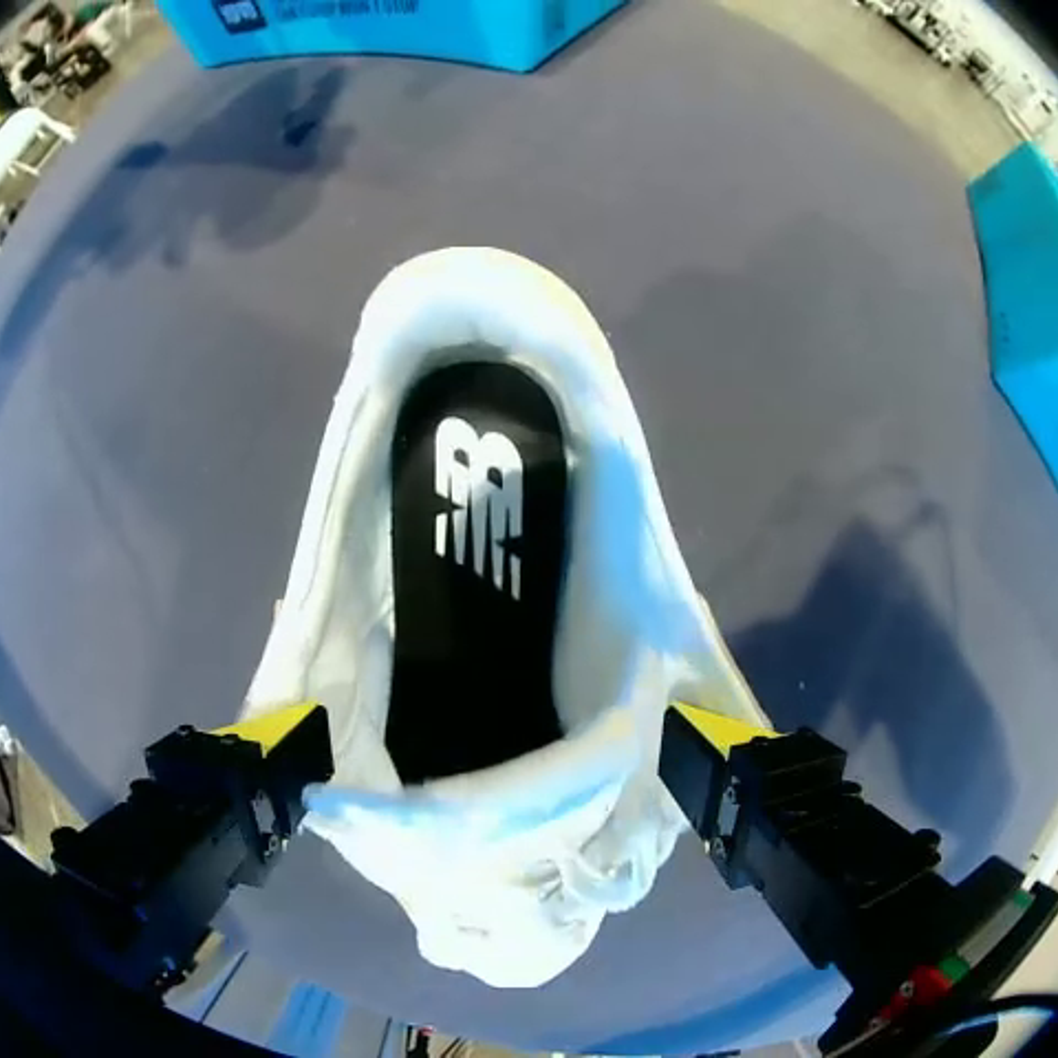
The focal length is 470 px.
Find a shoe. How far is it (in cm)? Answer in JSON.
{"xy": [494, 618], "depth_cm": 15.3}
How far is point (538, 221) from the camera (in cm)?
19.1
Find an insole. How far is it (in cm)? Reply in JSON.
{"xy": [479, 446], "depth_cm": 14.8}
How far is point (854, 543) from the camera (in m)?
0.19
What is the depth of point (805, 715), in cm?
19.2
